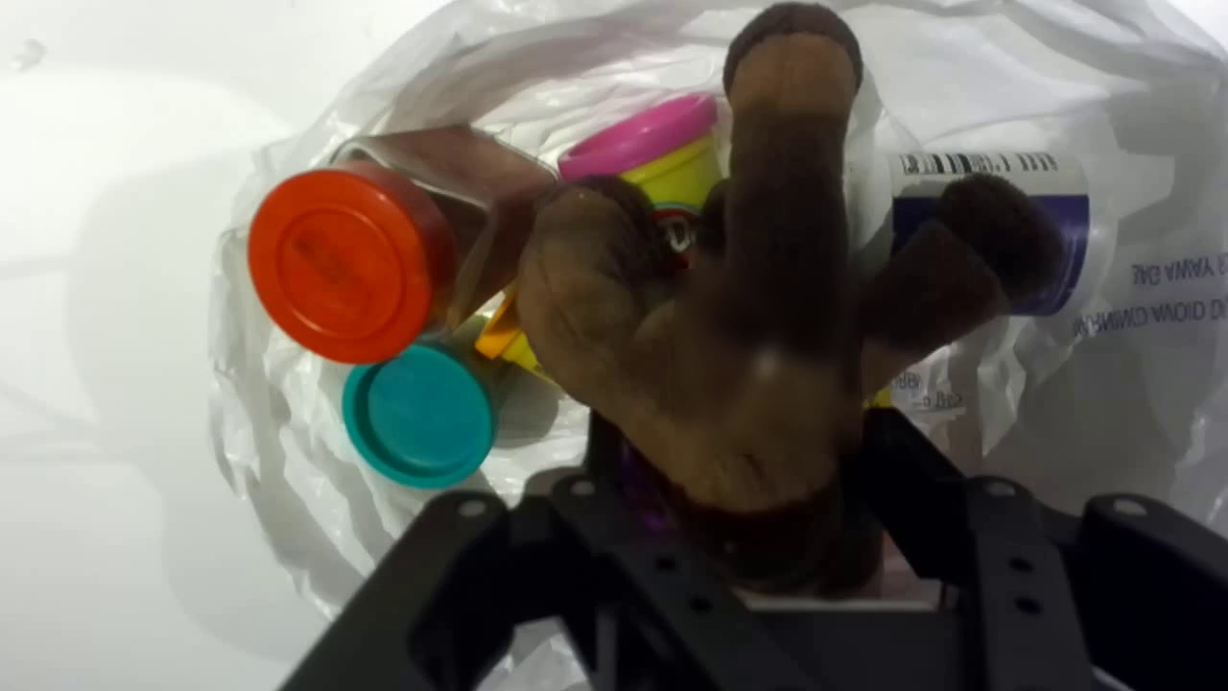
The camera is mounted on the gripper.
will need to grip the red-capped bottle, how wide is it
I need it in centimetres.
My estimate is 5.3 centimeters.
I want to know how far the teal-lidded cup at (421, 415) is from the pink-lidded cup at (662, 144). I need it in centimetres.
11.1 centimeters or so.
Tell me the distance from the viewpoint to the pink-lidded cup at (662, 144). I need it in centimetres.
It's 19.4 centimeters away.
